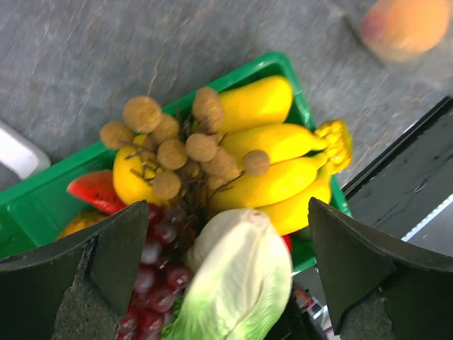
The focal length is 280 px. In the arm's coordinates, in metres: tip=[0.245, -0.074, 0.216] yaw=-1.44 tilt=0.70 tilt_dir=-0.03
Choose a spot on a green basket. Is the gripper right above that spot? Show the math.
Green basket: at (37, 208)
Where the gripper would land: (216, 175)
Error right in the image: about -0.208 m
Error up in the image: about -0.059 m
Image right, in the arm's axes = (cos(yaw), sin(yaw)) = (cos(-1.44), sin(-1.44)) = (0.130, -0.991)
Image up, in the arm's axes = (-sin(yaw), cos(yaw)) = (0.991, 0.130)
Move = error right * image right + error up * image up = -0.208 * (0.130, -0.991) + (-0.059) * (0.991, 0.130) = (-0.086, 0.198) m
Goal = tip + move = (0.245, -0.074) + (-0.086, 0.198) = (0.159, 0.124) m
Distance to move = sqrt((-0.086)^2 + 0.198^2) = 0.216 m
Lined up (within 0.02 m)? 0.216 >= 0.02, so no
